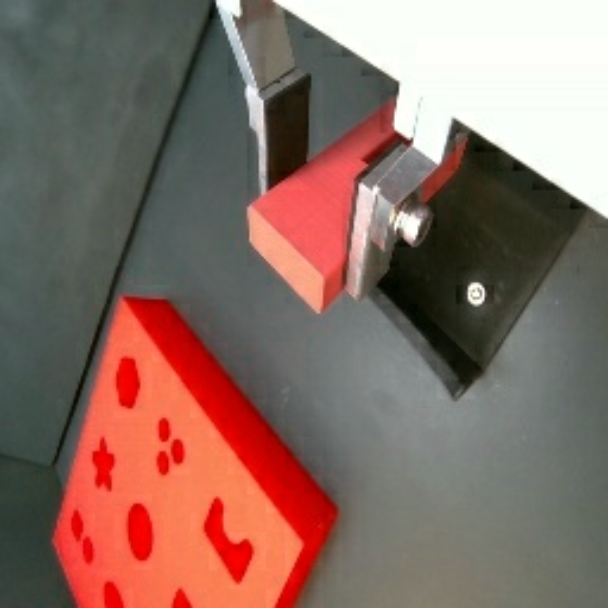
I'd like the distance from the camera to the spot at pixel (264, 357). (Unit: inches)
12.1 inches
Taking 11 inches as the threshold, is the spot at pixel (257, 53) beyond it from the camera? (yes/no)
no
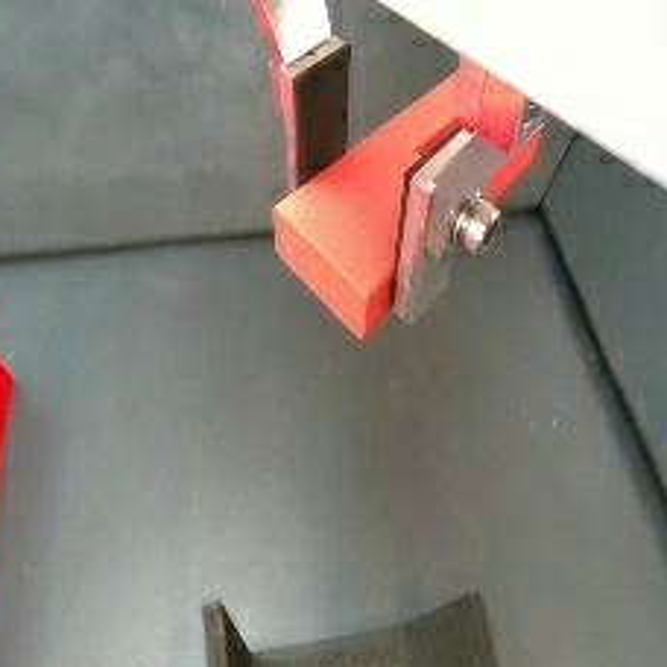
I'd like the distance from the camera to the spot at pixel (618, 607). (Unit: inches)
8.7 inches
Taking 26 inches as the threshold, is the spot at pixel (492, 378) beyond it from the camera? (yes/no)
no
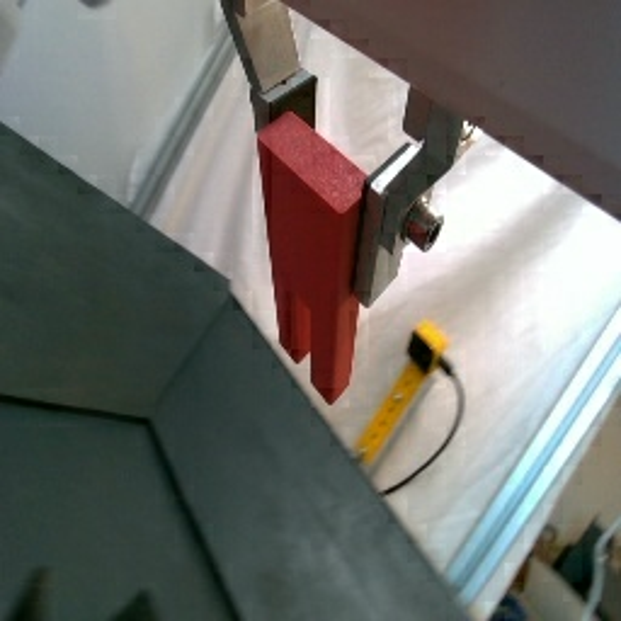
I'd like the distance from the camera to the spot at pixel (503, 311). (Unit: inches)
22.5 inches
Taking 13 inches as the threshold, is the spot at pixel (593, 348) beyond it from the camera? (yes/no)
yes
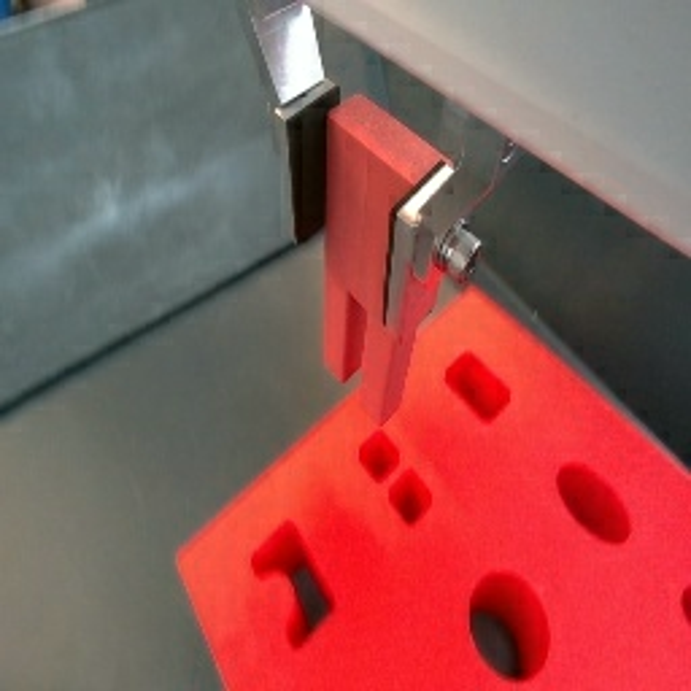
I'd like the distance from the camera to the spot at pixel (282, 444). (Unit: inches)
12.0 inches
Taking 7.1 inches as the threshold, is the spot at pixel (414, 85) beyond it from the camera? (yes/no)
yes
